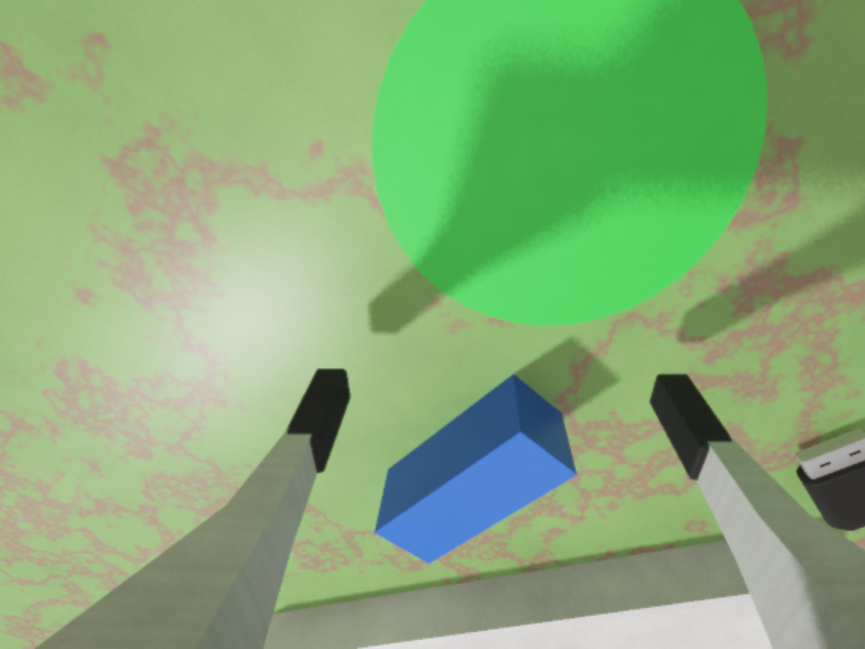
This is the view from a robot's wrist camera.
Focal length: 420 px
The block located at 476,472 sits 3 centimetres from the gripper's fingertips.
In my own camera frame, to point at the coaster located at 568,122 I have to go up.
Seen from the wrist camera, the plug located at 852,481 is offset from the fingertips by 13 centimetres right.
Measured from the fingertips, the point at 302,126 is 9 centimetres away.
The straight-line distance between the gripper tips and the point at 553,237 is 4 centimetres.
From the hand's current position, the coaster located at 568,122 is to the right.
